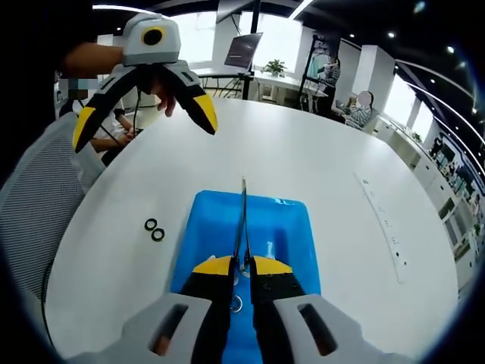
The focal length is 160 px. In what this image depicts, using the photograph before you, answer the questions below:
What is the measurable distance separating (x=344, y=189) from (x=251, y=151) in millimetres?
216

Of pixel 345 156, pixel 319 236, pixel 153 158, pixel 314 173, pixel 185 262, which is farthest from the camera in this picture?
pixel 345 156

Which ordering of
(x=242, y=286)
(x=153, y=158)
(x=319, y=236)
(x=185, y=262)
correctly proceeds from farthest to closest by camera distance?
1. (x=153, y=158)
2. (x=319, y=236)
3. (x=242, y=286)
4. (x=185, y=262)

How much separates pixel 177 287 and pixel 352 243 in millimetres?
242

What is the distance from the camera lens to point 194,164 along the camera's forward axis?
283mm

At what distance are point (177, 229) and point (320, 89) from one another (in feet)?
7.46

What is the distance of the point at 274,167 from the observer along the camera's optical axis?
0.31 metres

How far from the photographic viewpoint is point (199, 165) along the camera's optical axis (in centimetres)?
28.2

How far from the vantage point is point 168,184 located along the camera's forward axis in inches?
9.44

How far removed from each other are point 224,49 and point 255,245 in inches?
155.67

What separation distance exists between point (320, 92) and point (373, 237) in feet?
6.96

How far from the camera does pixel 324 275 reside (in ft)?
0.53

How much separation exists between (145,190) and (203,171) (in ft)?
0.35

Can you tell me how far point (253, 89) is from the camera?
7.173ft

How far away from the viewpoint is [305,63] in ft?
9.40

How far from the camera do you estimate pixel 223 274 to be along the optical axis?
0.266 feet

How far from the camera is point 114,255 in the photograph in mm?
139

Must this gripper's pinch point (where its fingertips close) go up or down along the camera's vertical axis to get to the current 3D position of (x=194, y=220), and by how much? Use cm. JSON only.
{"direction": "up", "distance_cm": 2.8}

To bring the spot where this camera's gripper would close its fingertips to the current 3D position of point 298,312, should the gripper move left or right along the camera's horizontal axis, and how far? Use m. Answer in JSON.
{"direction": "right", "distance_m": 0.018}

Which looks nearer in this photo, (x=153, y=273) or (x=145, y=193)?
(x=153, y=273)

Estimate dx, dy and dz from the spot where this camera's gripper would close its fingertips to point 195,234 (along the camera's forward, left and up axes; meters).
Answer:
(0.029, 0.054, 0.011)

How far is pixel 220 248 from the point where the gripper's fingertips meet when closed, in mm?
60

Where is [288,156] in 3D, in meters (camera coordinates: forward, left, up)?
(0.342, -0.100, 0.064)

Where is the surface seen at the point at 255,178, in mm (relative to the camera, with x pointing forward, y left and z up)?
(275, -20, 12)

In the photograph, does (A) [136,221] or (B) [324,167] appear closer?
(A) [136,221]

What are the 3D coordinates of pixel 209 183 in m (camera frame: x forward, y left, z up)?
(0.253, 0.054, 0.002)
